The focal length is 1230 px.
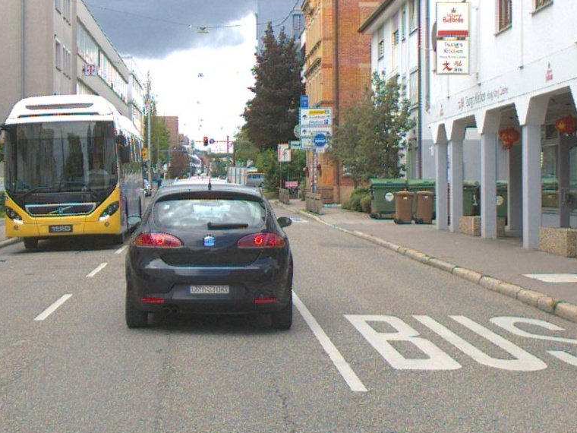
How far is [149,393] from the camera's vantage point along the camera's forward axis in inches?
347

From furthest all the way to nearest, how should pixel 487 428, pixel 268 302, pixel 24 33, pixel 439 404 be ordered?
pixel 24 33, pixel 268 302, pixel 439 404, pixel 487 428

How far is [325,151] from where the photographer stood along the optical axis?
2157 inches

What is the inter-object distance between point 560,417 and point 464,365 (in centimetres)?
223

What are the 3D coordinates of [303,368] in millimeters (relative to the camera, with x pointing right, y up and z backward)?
(121, -1193, -10214)

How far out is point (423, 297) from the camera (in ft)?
53.6

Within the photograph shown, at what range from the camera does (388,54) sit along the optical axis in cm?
5519

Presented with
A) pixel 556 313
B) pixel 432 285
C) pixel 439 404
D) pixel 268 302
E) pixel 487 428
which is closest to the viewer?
pixel 487 428

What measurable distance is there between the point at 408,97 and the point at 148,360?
37.7 metres

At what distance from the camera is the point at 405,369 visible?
33.5 ft

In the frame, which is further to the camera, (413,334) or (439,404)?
(413,334)

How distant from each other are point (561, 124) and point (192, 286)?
17688 millimetres

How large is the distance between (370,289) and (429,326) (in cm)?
433

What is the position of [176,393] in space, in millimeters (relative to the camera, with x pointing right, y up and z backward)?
(-807, -1208, -8837)

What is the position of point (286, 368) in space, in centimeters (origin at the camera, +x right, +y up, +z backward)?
(-2, -119, -1015)

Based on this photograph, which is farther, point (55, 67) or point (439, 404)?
point (55, 67)

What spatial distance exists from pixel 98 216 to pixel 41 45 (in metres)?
31.0

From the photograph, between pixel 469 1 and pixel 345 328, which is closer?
pixel 345 328

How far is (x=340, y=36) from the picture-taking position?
2581 inches

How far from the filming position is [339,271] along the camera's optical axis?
67.5 feet

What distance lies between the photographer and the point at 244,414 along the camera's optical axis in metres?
8.07

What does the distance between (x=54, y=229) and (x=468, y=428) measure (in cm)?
2010

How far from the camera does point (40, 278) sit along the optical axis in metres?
19.6
